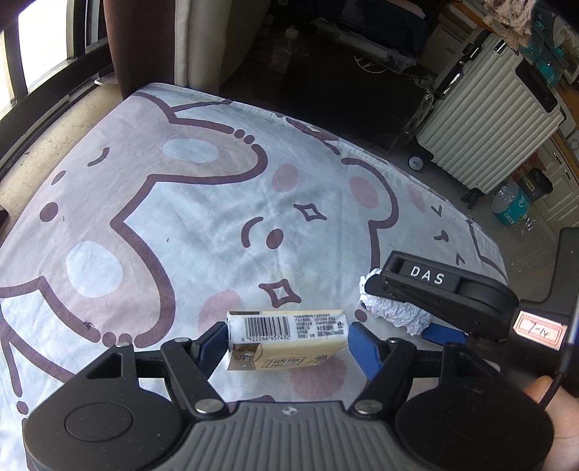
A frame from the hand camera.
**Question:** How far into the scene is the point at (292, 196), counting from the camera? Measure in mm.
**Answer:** ~286 mm

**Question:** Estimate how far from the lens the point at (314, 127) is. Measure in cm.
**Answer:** ~34.8 cm

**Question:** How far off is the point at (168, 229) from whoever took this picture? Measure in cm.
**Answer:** ~22.5 cm

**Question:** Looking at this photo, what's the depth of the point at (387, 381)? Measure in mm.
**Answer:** ~70 mm

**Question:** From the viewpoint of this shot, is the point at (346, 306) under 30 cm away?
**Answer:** Yes

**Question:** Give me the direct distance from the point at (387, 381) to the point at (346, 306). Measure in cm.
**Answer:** ~18.0 cm

